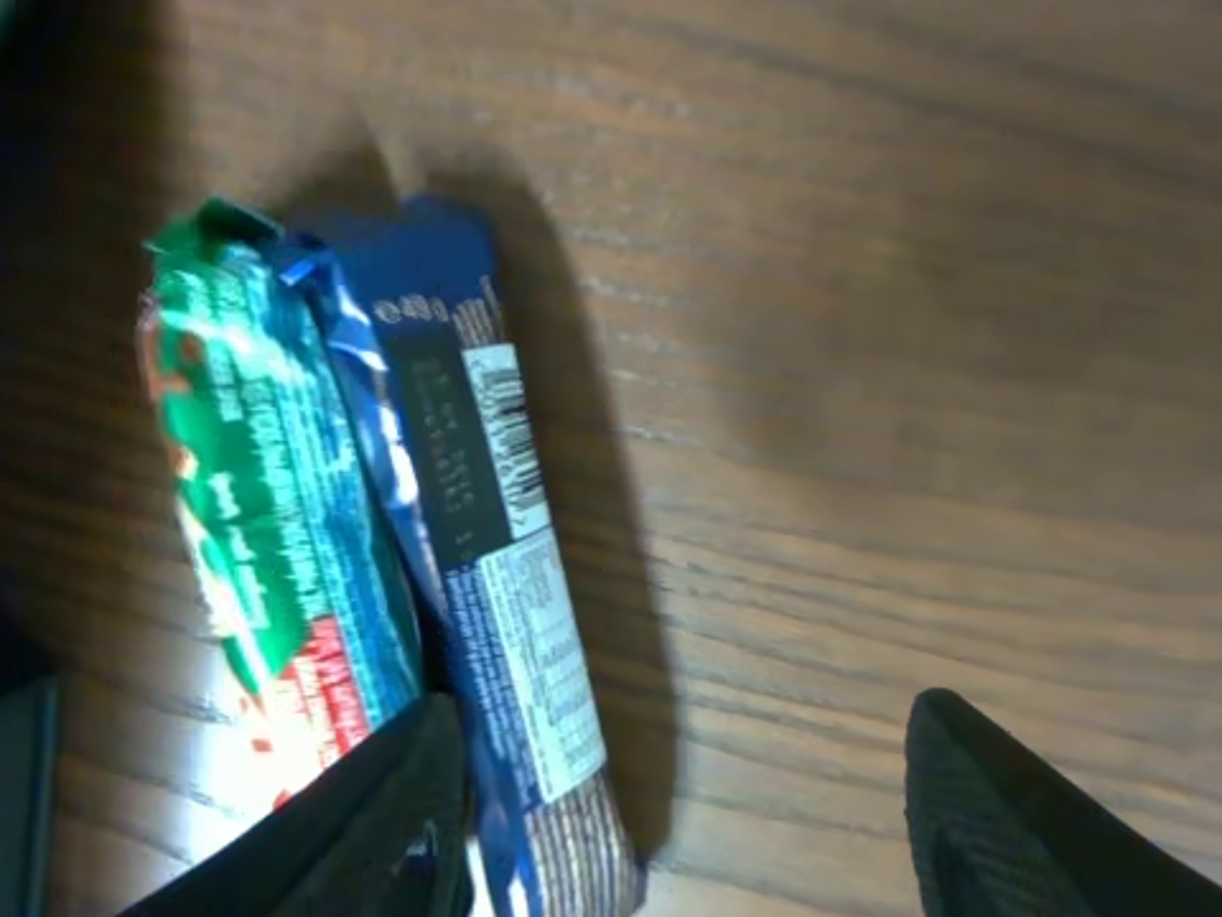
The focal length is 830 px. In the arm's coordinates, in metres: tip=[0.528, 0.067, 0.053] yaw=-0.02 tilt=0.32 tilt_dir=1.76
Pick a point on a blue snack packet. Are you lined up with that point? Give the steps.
Blue snack packet: pixel (395, 278)
Spot straight below the gripper: (698, 601)
Offset right in the picture ≈ -0.045 m
Offset up in the picture ≈ 0.057 m
Picture right, in the arm's axes = (cos(yaw), sin(yaw)) = (cos(-0.02), sin(-0.02)) = (1.000, -0.020)
Picture up, in the arm's axes = (-sin(yaw), cos(yaw)) = (0.020, 1.000)
Move = offset right * picture right + offset up * picture up = -0.045 * (1.000, -0.020) + 0.057 * (0.020, 1.000) = (-0.044, 0.058) m
New position = tip + move = (0.528, 0.067) + (-0.044, 0.058) = (0.484, 0.125) m
Distance to move = sqrt((-0.044)^2 + 0.058^2) = 0.073 m
Lined up (within 0.02 m)? 0.073 >= 0.02, so no
